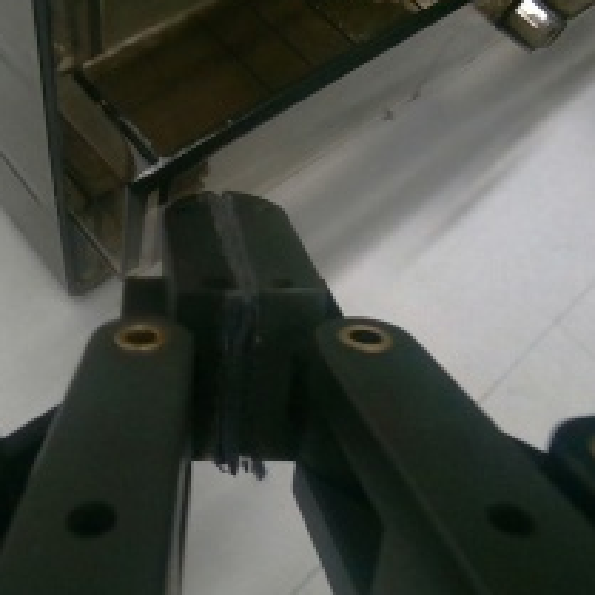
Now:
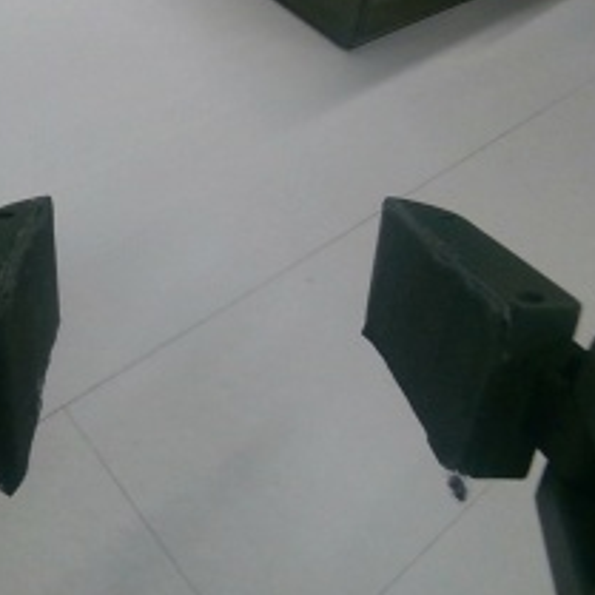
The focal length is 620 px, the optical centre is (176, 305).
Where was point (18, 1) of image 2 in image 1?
out of view
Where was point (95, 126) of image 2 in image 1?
out of view
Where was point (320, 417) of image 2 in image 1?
out of view
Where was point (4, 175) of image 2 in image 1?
out of view
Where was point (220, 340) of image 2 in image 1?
out of view
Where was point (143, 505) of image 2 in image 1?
out of view
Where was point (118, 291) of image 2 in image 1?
out of view
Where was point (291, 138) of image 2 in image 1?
out of view
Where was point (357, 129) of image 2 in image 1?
hidden
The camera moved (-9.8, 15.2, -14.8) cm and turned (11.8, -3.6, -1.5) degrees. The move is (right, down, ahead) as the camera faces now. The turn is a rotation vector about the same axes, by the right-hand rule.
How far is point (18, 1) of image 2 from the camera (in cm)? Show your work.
Same point in image 1: out of view, so can't triangulate
Estimated depth ≈ 30.6 cm
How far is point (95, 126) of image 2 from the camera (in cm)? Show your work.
Same point in image 1: out of view, so can't triangulate
Estimated depth ≈ 25.6 cm
